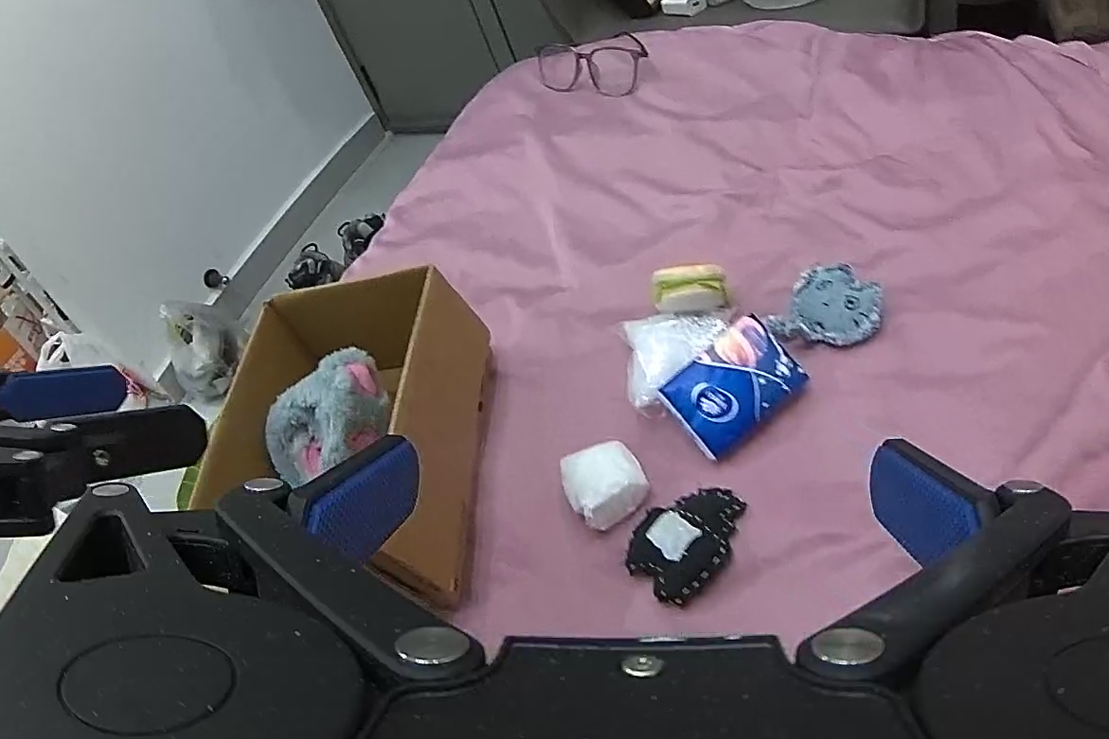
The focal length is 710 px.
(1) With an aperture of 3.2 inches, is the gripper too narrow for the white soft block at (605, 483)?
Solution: no
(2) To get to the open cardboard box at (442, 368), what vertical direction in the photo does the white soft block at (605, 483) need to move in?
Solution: up
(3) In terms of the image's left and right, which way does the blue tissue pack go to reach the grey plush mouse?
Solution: left
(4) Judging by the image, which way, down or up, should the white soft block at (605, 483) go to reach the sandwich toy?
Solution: up
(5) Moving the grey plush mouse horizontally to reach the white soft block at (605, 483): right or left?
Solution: right
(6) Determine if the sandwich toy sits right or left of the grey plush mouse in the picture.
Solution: right
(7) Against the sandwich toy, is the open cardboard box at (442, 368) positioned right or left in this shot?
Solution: left
